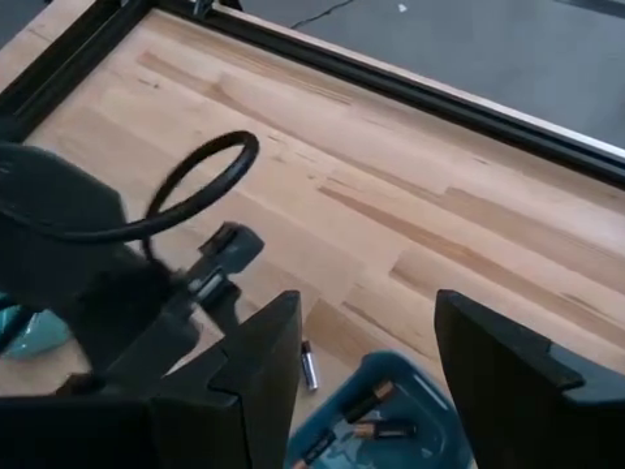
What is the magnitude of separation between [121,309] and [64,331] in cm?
26.5

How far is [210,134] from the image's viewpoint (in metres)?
0.52

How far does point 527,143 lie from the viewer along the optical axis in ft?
1.36

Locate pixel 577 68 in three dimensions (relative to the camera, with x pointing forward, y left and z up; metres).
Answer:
(1.444, -0.939, 0.589)

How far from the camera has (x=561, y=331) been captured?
348 millimetres

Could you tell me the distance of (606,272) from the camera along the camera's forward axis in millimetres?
358

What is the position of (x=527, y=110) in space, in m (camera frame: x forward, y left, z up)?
(1.407, -0.737, 0.426)

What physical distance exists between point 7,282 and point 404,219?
0.33 meters

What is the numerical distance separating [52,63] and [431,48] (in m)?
1.39

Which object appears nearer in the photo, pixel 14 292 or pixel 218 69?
pixel 14 292

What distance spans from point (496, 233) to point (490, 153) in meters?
0.09

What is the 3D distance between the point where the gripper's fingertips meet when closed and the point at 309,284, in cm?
30.8

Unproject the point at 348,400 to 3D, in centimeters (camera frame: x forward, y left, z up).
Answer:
(34.3, -2.9, -13.5)

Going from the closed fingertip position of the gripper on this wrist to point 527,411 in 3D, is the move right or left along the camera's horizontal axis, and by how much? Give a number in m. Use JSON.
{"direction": "right", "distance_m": 0.017}

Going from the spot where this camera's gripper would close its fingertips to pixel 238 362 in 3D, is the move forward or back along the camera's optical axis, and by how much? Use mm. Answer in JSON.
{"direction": "back", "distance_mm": 41}

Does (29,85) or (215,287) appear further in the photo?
(29,85)

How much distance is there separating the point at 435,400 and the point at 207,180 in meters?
0.33

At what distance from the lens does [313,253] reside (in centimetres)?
42.7

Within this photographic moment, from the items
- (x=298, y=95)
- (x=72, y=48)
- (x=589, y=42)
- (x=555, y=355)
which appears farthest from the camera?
(x=589, y=42)

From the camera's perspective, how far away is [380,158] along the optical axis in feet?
1.49

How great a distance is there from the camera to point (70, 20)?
2.173 feet

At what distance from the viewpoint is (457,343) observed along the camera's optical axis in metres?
0.09

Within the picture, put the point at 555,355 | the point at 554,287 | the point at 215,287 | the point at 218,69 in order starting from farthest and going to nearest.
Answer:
the point at 218,69
the point at 554,287
the point at 215,287
the point at 555,355

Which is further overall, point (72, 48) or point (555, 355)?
point (72, 48)

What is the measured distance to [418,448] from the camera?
0.33m

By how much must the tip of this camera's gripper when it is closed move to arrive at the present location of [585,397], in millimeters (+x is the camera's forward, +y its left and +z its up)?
(-54, -20, -3)

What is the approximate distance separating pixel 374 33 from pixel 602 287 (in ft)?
5.30
